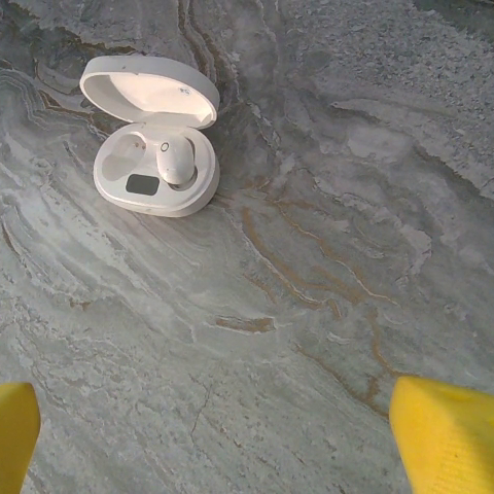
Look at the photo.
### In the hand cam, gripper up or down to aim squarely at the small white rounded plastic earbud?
Up

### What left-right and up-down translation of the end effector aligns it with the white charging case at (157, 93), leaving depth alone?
Left by 0.9 in; up by 2.3 in

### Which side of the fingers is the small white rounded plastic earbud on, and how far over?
Left by 0.6 in

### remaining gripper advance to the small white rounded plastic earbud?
3.7 in

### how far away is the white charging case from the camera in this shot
6.4 in

